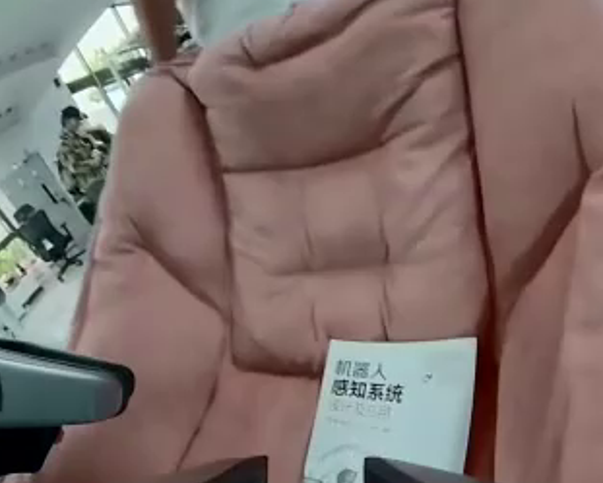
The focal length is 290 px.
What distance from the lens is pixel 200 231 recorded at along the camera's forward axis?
399mm

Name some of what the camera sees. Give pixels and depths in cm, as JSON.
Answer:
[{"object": "book", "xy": [392, 439], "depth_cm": 24.9}]

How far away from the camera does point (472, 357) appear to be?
25.0cm

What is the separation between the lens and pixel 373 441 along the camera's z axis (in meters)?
0.258

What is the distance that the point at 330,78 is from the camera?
0.326 m

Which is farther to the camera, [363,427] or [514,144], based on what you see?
[363,427]

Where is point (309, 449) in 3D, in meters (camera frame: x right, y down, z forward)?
(0.007, 0.236, 0.282)

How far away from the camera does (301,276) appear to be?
1.270 feet

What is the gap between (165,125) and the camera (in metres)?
0.405

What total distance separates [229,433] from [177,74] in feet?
1.684

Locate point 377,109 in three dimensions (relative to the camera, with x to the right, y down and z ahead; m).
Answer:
(0.081, -0.149, 0.323)

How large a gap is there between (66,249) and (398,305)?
499.7 cm

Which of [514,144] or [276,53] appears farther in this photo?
[276,53]

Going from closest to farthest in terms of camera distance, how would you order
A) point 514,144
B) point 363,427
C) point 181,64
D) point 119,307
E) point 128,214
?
point 514,144 < point 363,427 < point 119,307 < point 128,214 < point 181,64

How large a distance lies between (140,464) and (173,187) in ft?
1.139

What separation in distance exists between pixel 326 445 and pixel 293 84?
0.419m

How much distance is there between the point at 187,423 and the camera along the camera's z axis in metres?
0.298

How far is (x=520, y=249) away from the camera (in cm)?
22.6
